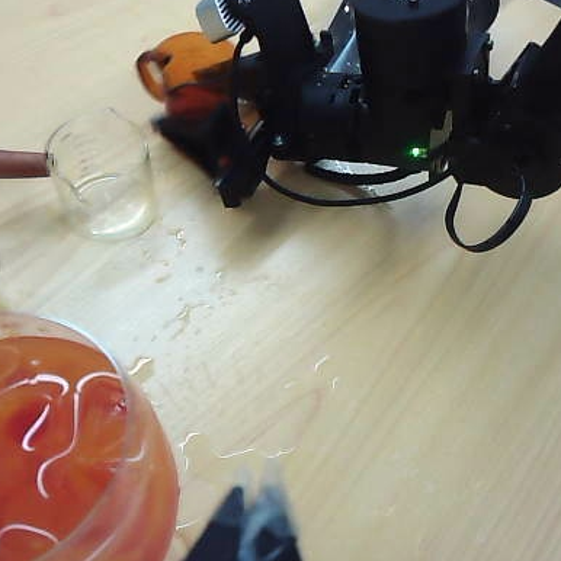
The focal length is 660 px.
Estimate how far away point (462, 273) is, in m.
0.438
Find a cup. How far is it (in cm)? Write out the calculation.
Position in the image: (96, 153)
Opposite edges: (54, 182), (150, 167)
Apparent size = sqrt((150 - 54)**2 + (182 - 167)**2) = 97 px
Actual size ~ 6.9 cm
Depth = focal length * actual size / apparent size = 660 * 6.9 / 97 = 46.9 cm
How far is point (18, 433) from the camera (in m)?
0.168
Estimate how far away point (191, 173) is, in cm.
46.9
